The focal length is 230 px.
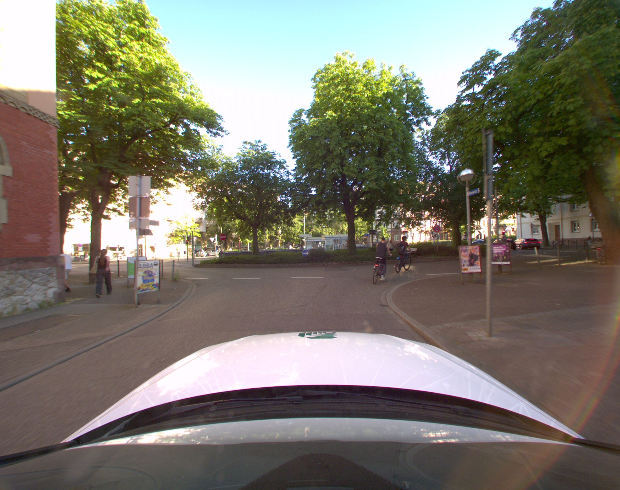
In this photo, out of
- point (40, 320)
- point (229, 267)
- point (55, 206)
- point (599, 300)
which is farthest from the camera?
point (229, 267)

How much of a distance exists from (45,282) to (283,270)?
10.1 meters

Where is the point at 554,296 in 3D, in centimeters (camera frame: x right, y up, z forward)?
(554, -120, 535)

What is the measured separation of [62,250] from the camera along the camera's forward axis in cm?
691

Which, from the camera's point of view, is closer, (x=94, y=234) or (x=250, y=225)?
(x=94, y=234)

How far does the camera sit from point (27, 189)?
608 cm

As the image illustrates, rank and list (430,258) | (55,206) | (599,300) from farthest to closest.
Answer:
(430,258) → (55,206) → (599,300)

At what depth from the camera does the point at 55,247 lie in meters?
6.72

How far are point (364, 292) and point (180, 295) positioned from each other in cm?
611

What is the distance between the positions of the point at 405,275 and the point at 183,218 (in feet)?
165

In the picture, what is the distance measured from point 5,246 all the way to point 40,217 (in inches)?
41.3

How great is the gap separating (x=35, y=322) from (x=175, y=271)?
6600mm

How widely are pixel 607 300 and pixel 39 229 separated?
44.9 ft

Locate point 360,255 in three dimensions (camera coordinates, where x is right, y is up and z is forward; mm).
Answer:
(3489, -880, 17731)

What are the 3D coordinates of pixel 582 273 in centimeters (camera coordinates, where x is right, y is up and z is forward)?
(961, -104, 831)

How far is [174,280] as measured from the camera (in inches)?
442

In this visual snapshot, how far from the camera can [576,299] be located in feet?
16.2

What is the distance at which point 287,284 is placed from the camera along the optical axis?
877cm

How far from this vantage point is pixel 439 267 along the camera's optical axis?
12530 millimetres

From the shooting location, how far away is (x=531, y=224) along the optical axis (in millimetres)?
40369

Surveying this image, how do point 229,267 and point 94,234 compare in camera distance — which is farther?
point 229,267

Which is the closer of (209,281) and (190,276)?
(209,281)

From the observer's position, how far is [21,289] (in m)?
5.81
